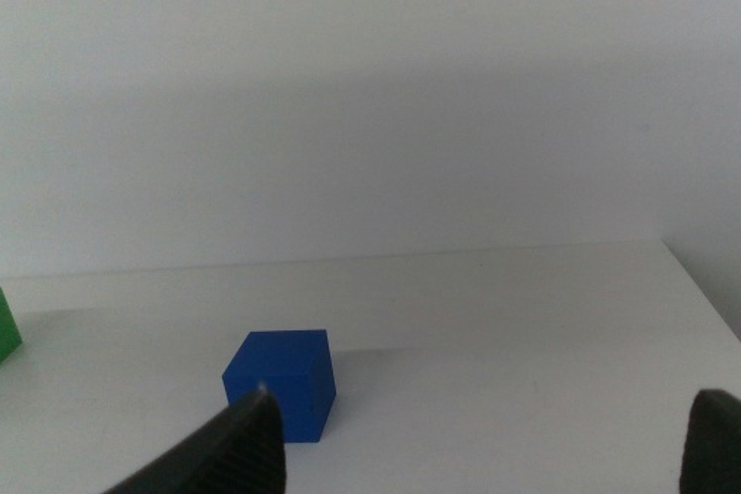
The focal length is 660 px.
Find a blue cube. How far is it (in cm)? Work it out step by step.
Position in the image: (281, 383)
Edges: (224, 388), (335, 385)
Size in the image = √((335 − 224)² + (388 − 385)²) = 111 px
True size ≈ 7.1 cm
Depth = focal length × true size / size in the image = 660 × 7.1 / 111 = 42.2 cm
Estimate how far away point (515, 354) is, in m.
0.489
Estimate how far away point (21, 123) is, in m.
0.604
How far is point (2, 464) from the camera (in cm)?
39.2
